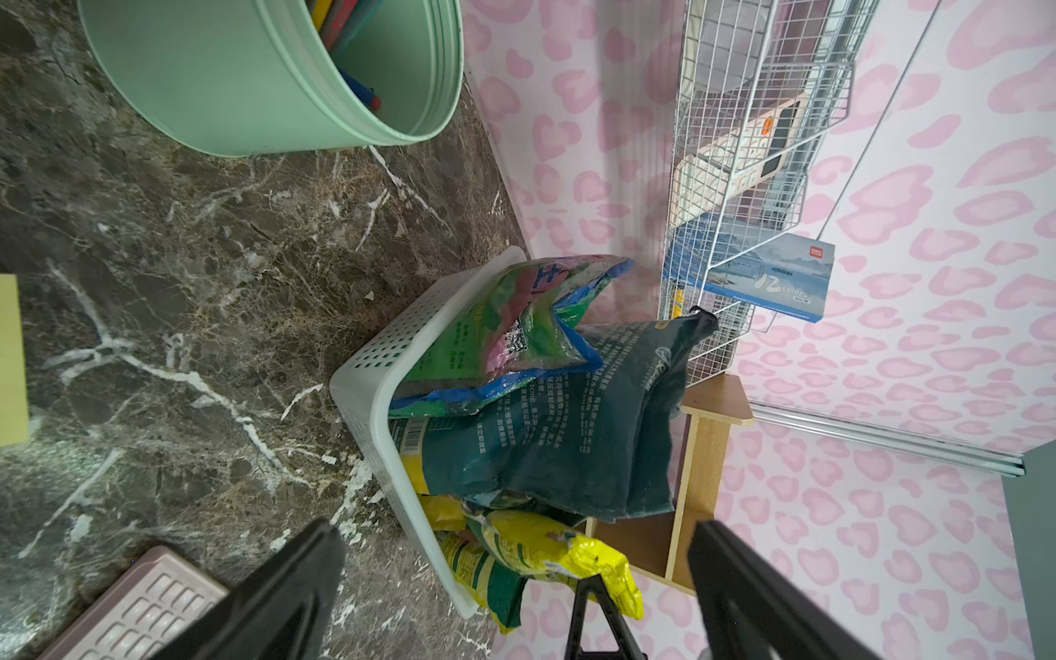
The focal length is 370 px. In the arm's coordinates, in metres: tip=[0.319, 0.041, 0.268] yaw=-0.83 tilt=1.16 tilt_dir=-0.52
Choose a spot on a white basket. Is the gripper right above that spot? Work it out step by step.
White basket: pixel (390, 365)
Going straight down, the gripper lands at: (91, 391)
Offset right in the image: about 0.133 m
Offset up in the image: about -0.012 m (measured parallel to the ground, though from here the point appears above the landing spot)
Image right, in the arm's axes = (cos(yaw), sin(yaw)) = (cos(-0.83), sin(-0.83)) = (0.675, -0.738)
Image up, in the arm's axes = (-sin(yaw), cos(yaw)) = (0.738, 0.675)
Move = offset right * image right + offset up * image up = 0.133 * (0.675, -0.738) + (-0.012) * (0.738, 0.675) = (0.081, -0.106) m
Goal = tip + move = (0.319, 0.041) + (0.081, -0.106) = (0.400, -0.065) m
Length of the move = sqrt(0.081^2 + (-0.106)^2) = 0.133 m
Lined up (within 0.02 m)? 0.133 >= 0.02, so no
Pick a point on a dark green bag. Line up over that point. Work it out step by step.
Dark green bag: pixel (570, 443)
Going straight down, the gripper lands at: (91, 391)
Offset right in the image: about 0.171 m
Offset up in the image: about -0.062 m
Image right, in the arm's axes = (cos(yaw), sin(yaw)) = (cos(-0.83), sin(-0.83)) = (0.675, -0.738)
Image up, in the arm's axes = (-sin(yaw), cos(yaw)) = (0.738, 0.675)
Move = offset right * image right + offset up * image up = 0.171 * (0.675, -0.738) + (-0.062) * (0.738, 0.675) = (0.070, -0.168) m
Goal = tip + move = (0.319, 0.041) + (0.070, -0.168) = (0.389, -0.127) m
Length of the move = sqrt(0.070^2 + (-0.168)^2) = 0.182 m
Already lined up (within 0.02 m)? 0.182 >= 0.02, so no
